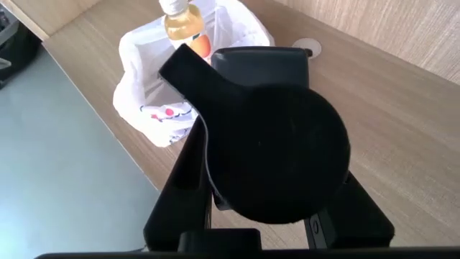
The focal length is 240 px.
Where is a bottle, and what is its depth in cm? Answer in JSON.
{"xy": [184, 24], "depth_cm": 36.0}
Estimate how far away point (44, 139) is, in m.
1.41
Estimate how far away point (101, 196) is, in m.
1.18
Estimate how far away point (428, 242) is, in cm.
30.5
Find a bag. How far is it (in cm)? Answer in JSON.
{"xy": [171, 121], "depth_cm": 39.6}
